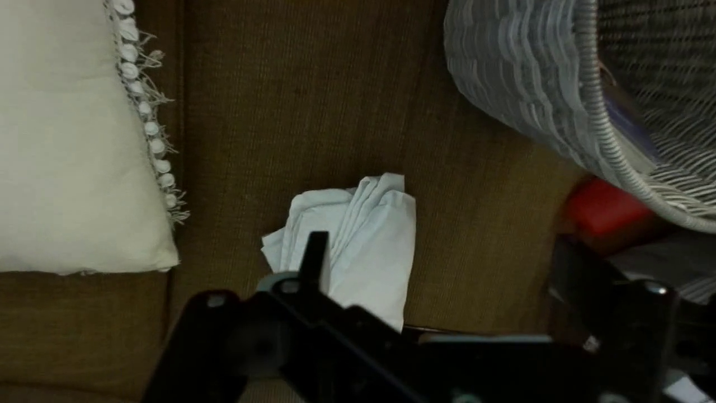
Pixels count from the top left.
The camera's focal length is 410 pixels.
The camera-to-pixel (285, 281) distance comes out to 116 millimetres.
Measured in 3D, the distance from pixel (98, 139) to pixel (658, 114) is 510 millimetres.
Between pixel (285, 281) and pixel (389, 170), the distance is 375 millimetres.
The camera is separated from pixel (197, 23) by 422 millimetres.
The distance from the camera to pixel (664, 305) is 106 millimetres.
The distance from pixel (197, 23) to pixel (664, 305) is 452 millimetres.
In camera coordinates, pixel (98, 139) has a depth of 341 millimetres.
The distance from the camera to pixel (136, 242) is 383 millimetres.
